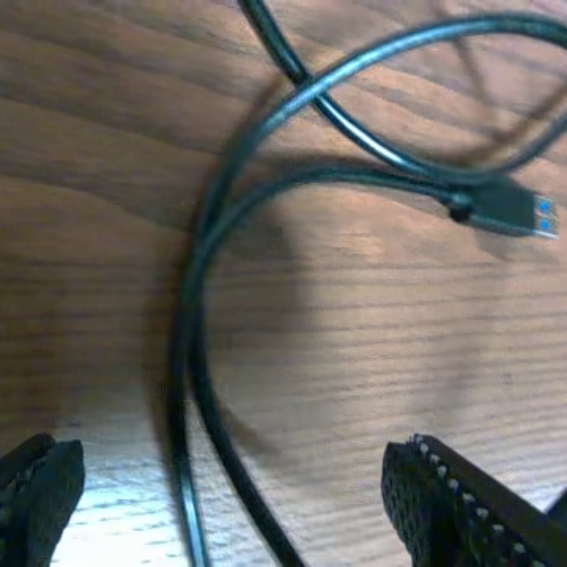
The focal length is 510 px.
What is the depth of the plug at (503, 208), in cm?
15.8
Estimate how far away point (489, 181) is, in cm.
15.0
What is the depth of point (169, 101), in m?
0.11
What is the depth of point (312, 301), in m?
0.13
